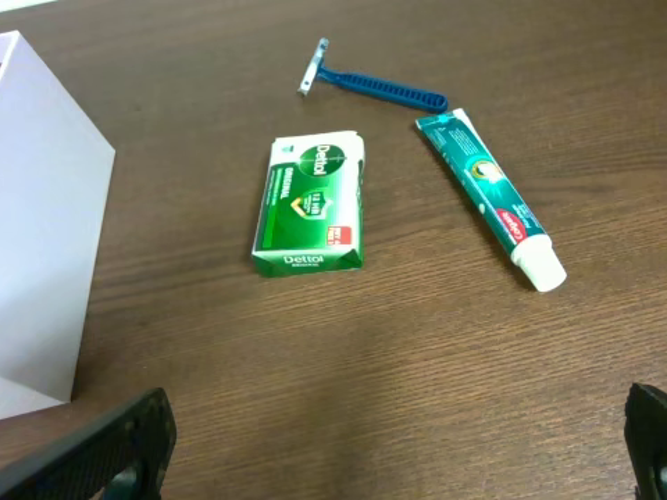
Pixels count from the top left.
**Question:** The green packet near <310, 213> is not as close as the toothpaste tube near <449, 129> to which side edge of the photo, left or right?
(a) right
(b) left
**Answer:** a

**Question:** If the photo were mistakenly rotated 180 degrees and then flipped top-to-bottom, which side of centre would the toothpaste tube be on, right or left?
(a) left
(b) right
**Answer:** a

**Question:** Suppose the picture is drawn on a screen starting at its bottom row. Which shows up first, the green packet near <310, 213> or the toothpaste tube?
(a) the green packet
(b) the toothpaste tube
**Answer:** a

**Question:** Compared with the toothpaste tube, does the green packet near <310, 213> have more room between it and the photo's bottom edge?
(a) no
(b) yes
**Answer:** a

